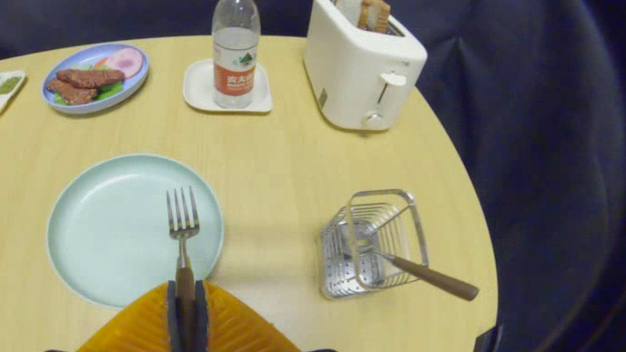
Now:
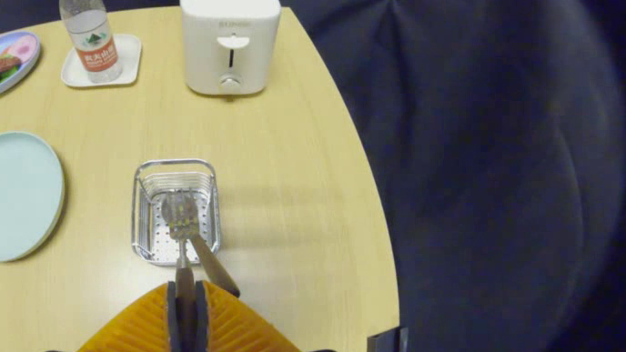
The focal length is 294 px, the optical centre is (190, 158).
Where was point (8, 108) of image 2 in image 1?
[118, 126]
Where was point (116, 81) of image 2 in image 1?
[250, 108]
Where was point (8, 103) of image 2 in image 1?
[117, 120]
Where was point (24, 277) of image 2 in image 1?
hidden
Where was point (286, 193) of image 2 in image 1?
[421, 223]
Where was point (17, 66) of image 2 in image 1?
[122, 81]
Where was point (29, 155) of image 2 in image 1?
[166, 180]
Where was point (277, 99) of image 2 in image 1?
[399, 135]
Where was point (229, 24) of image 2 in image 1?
[392, 61]
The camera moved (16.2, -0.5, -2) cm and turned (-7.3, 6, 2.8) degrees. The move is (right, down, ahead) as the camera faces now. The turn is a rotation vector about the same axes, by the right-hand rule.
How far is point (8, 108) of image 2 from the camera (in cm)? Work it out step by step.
Same point in image 1: (118, 126)
Lens distortion: too large to triangulate
Estimated depth ~ 44.8 cm
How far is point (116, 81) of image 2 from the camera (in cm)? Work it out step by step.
Same point in image 1: (250, 108)
Lens distortion: too large to triangulate
Estimated depth ~ 45.8 cm
